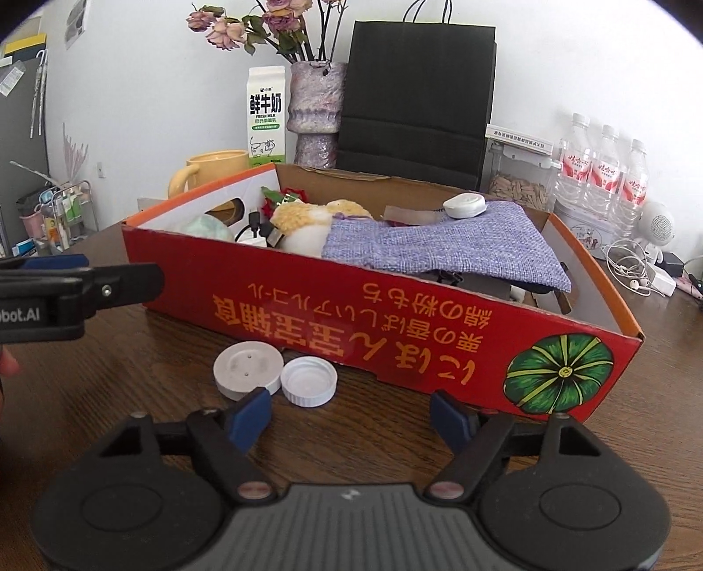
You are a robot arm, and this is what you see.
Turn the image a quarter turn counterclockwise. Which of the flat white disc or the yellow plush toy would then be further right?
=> The flat white disc
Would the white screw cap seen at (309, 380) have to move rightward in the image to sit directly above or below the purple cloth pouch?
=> Yes
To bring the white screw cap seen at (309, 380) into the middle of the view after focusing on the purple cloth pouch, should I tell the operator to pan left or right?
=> Left
